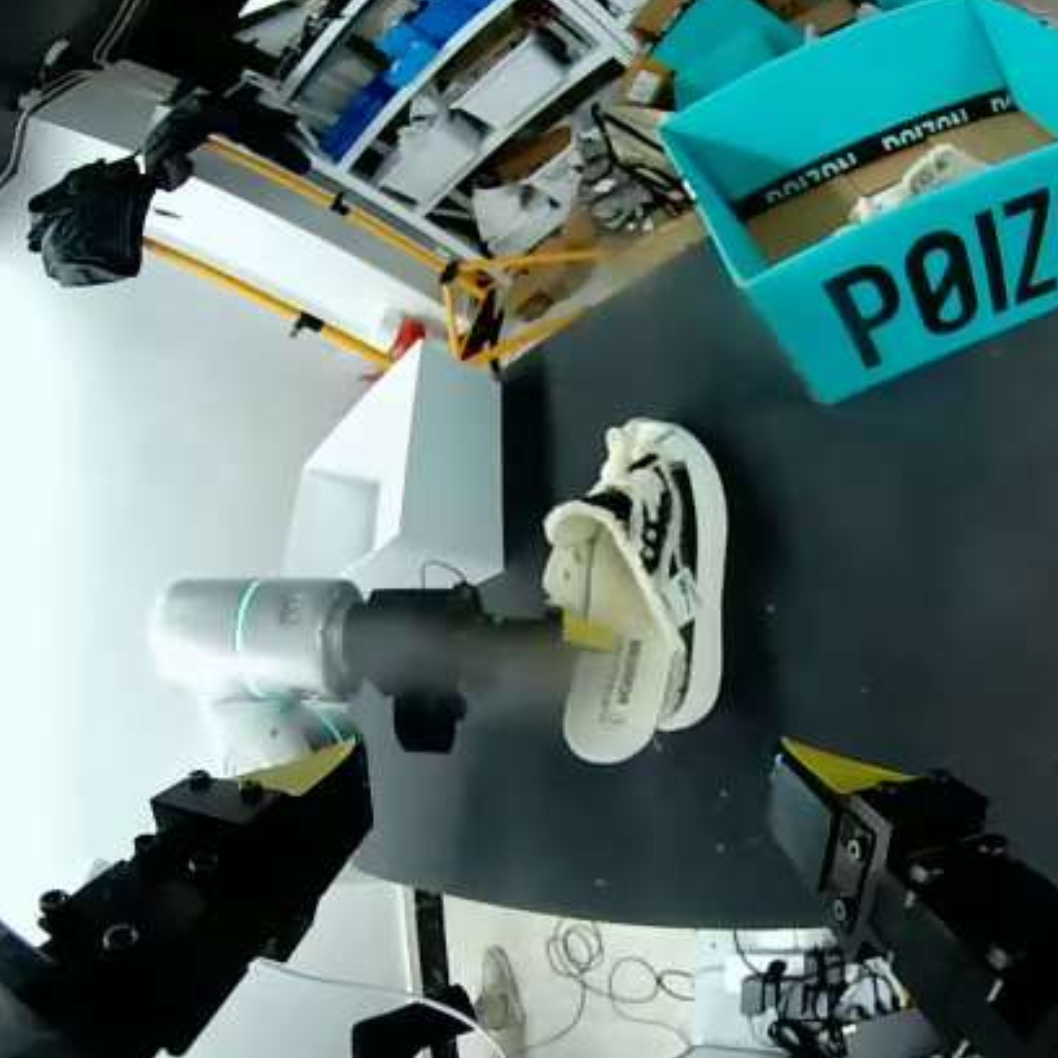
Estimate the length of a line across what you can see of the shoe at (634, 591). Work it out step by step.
Actual span ~ 13.4 cm
Endpoints: (545, 591), (722, 591)
Apparent span = 722 - 545 = 177 px
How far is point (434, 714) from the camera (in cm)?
34.9
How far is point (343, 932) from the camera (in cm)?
137.1
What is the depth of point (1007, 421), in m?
0.290
